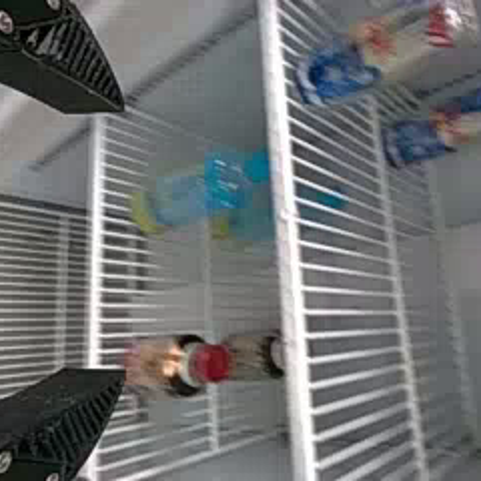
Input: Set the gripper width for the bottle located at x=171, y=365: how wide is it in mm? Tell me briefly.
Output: roughly 58 mm
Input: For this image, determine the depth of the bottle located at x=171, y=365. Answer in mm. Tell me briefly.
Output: Depth: 436 mm.
